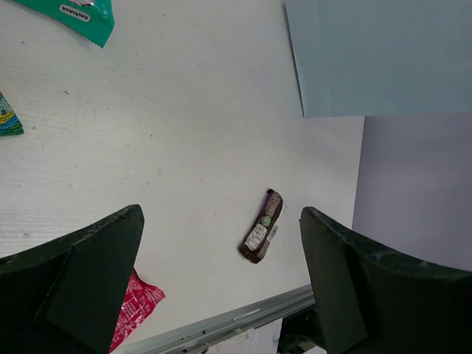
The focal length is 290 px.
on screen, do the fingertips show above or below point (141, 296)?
Above
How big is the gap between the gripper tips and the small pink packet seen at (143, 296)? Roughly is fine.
0.21 m
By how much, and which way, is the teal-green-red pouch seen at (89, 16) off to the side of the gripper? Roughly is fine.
Left 0.12 m
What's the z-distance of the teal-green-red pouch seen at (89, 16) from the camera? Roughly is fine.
0.25 m
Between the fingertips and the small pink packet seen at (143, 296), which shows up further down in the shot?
The small pink packet seen at (143, 296)
